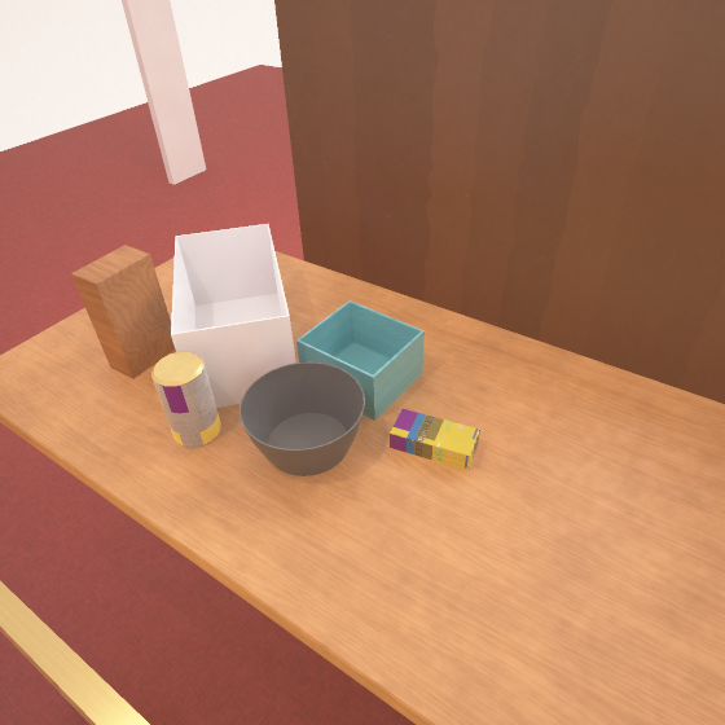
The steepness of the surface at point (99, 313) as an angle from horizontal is 90 degrees.
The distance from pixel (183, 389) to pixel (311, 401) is 7.3 in.
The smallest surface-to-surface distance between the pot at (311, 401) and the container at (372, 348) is 0.3 in.
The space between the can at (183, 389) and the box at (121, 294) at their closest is 5.4 in.
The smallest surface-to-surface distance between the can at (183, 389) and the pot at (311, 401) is 1.8 in.
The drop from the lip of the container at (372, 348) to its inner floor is 3.1 in.
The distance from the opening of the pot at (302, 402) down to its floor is 3.0 in.
